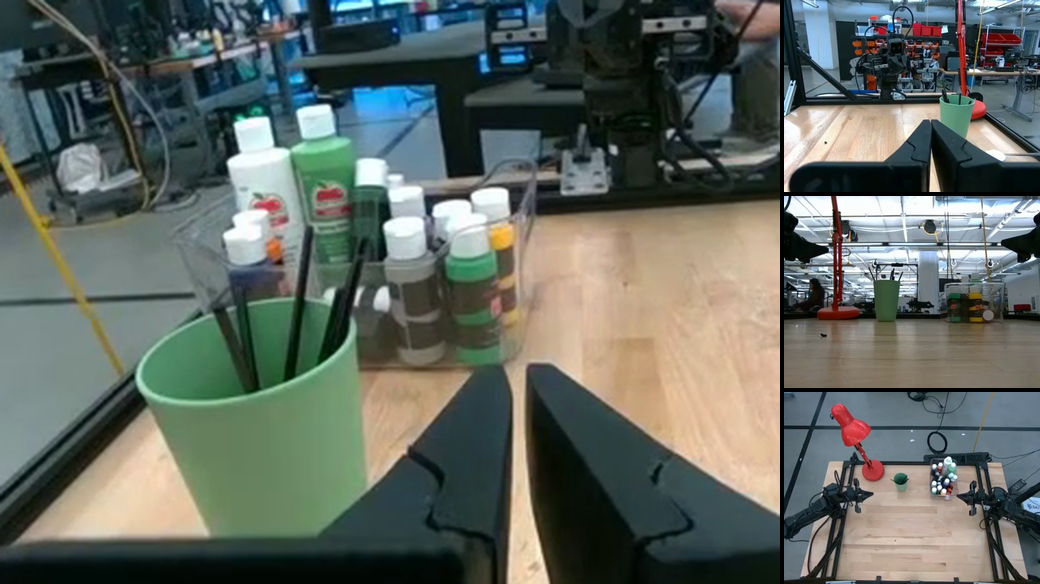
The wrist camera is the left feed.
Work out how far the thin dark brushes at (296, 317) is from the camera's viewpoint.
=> 12.1in
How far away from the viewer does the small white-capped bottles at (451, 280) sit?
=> 17.9in
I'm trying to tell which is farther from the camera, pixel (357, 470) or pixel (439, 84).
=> Pixel (439, 84)
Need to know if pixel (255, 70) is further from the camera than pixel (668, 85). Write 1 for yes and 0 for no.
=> 1
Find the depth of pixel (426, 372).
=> 19.0in
